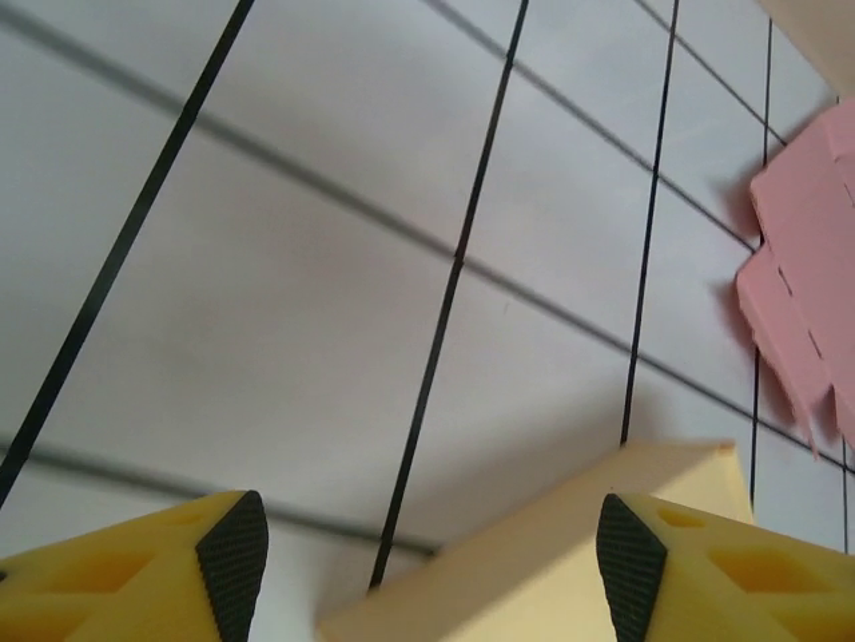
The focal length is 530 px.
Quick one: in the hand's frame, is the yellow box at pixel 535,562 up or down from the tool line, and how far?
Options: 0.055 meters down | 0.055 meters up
0.055 meters down
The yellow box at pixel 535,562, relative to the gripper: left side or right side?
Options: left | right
right
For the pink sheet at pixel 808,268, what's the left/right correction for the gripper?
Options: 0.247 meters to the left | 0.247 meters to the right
0.247 meters to the right
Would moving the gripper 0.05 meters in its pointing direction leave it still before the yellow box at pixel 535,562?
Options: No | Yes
No
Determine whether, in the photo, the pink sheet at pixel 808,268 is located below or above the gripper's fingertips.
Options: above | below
above
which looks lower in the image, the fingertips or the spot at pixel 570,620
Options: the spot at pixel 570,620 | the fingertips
the spot at pixel 570,620
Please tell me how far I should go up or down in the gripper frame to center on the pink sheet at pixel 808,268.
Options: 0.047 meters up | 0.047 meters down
0.047 meters down
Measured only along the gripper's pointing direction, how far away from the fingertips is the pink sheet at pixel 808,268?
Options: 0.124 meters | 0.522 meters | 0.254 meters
0.254 meters
